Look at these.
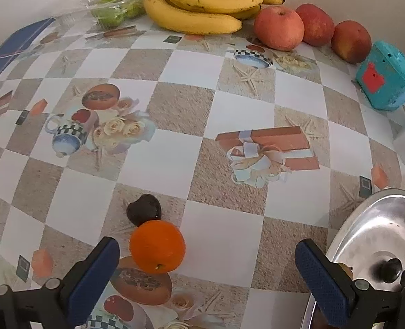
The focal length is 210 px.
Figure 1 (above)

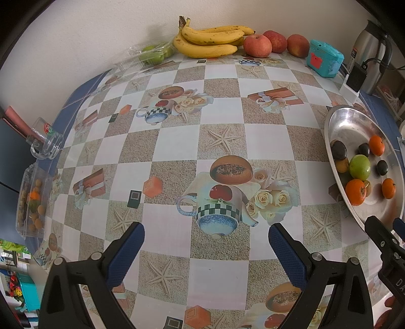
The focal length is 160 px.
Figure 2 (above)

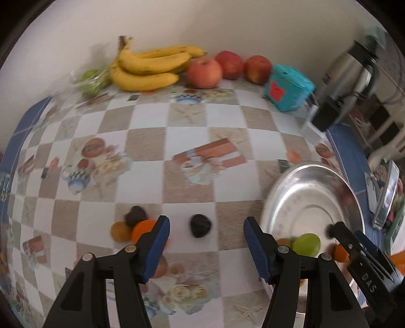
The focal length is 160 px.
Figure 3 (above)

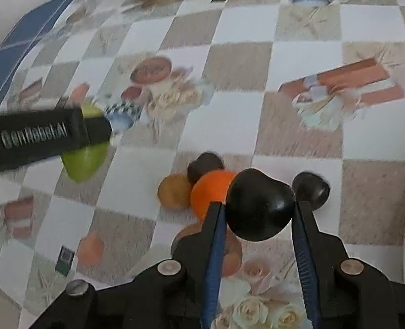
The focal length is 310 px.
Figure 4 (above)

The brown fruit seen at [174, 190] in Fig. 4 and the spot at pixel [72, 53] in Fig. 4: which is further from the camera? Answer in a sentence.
Comparing how far the brown fruit seen at [174, 190] in Fig. 4 and the spot at pixel [72, 53] in Fig. 4 are from the camera, the farther is the spot at pixel [72, 53] in Fig. 4.
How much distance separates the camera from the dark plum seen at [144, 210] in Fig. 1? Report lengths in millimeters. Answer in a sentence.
From the lens, the dark plum seen at [144, 210] in Fig. 1 is about 151 mm away.
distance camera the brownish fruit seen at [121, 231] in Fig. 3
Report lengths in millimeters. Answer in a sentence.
The image puts the brownish fruit seen at [121, 231] in Fig. 3 at a depth of 149 mm.
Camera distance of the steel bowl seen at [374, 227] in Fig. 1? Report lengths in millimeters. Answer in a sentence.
The steel bowl seen at [374, 227] in Fig. 1 lies at roughly 159 mm from the camera.
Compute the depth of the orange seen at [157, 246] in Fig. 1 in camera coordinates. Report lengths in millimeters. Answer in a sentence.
The camera depth at the orange seen at [157, 246] in Fig. 1 is 126 mm.
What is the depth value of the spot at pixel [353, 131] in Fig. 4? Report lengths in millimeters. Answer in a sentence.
The z-distance from the camera to the spot at pixel [353, 131] in Fig. 4 is 203 mm.
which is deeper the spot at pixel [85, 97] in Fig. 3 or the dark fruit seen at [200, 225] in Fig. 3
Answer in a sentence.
Of the spot at pixel [85, 97] in Fig. 3 and the dark fruit seen at [200, 225] in Fig. 3, the more distant from the viewpoint is the spot at pixel [85, 97] in Fig. 3.
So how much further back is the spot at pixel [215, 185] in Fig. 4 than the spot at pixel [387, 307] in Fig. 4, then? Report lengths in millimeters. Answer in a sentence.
Seen from the camera, the spot at pixel [215, 185] in Fig. 4 lies further off than the spot at pixel [387, 307] in Fig. 4 by about 129 mm.
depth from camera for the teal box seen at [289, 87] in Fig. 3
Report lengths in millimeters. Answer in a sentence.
The range from the camera to the teal box seen at [289, 87] in Fig. 3 is 230 mm.
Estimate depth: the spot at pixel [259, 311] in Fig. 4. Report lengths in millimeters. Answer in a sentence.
The depth of the spot at pixel [259, 311] in Fig. 4 is 175 mm.
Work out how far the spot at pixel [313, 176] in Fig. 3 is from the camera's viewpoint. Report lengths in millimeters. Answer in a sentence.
Measured from the camera, the spot at pixel [313, 176] in Fig. 3 is 205 mm away.
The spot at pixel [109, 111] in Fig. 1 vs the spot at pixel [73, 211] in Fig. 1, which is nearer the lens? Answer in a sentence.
The nearer to the camera, of the spot at pixel [109, 111] in Fig. 1 and the spot at pixel [73, 211] in Fig. 1, is the spot at pixel [73, 211] in Fig. 1.
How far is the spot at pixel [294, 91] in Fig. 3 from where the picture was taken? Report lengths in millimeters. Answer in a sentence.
In camera coordinates, the spot at pixel [294, 91] in Fig. 3 has a depth of 229 mm.
